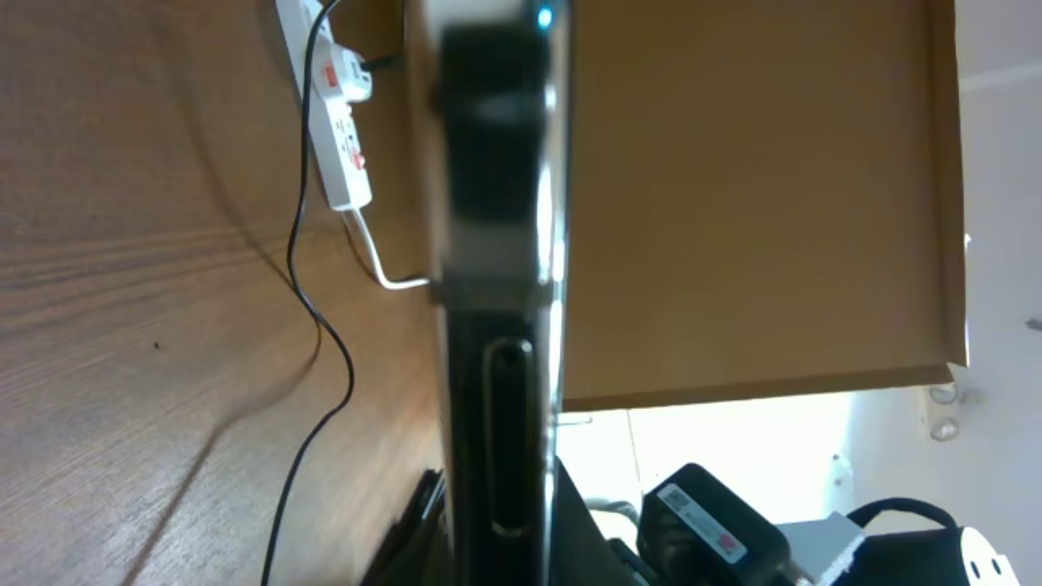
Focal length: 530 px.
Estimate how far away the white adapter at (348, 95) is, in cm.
52.1
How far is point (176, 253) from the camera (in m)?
0.334
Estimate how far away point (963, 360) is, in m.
0.807
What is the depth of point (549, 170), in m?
0.048
